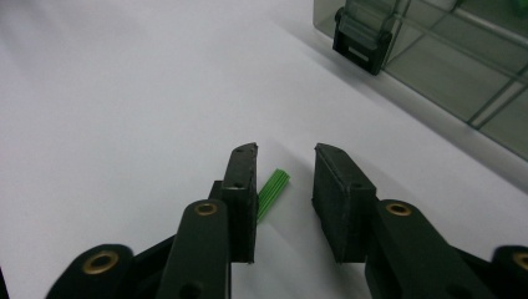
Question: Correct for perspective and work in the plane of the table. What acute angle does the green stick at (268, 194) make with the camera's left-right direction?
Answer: 54 deg

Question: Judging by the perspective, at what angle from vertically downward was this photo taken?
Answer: 28 deg

